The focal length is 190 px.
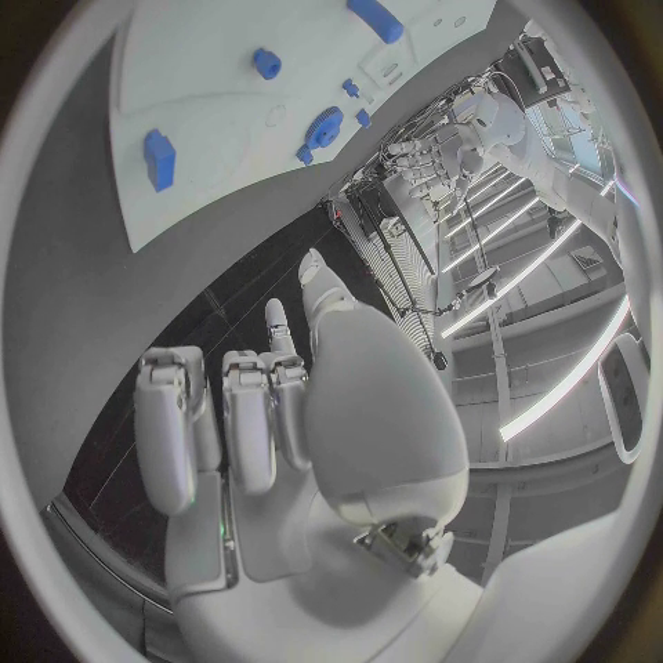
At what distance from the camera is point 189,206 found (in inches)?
5.44

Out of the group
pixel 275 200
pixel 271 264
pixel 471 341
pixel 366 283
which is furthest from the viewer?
pixel 471 341

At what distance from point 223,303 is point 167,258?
531 mm

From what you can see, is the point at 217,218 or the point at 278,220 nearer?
the point at 217,218

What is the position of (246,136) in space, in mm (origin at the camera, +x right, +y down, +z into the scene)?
(-72, -143, 125)

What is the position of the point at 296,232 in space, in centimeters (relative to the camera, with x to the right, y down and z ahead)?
(-14.6, -39.2, 86.8)

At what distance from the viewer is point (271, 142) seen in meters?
0.161

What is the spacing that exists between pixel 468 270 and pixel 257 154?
496.9cm

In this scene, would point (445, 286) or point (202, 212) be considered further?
point (445, 286)

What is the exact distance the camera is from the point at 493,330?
2145 mm

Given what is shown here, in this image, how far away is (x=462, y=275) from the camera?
12.270ft

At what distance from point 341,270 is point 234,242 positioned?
2.553 ft

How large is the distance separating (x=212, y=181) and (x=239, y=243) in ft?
0.785

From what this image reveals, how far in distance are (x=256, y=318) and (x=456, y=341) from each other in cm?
369.2

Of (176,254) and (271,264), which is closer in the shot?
(176,254)

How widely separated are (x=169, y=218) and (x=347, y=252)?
1040 millimetres

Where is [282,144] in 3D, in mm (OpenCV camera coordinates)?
(-52, -180, 178)

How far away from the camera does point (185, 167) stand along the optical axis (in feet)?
0.324

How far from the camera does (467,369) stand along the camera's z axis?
106.34 inches

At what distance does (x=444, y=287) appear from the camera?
342.3 cm

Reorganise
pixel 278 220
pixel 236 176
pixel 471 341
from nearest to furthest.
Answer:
pixel 236 176 < pixel 278 220 < pixel 471 341

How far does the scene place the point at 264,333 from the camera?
770mm

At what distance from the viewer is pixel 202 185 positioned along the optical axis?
0.436 feet
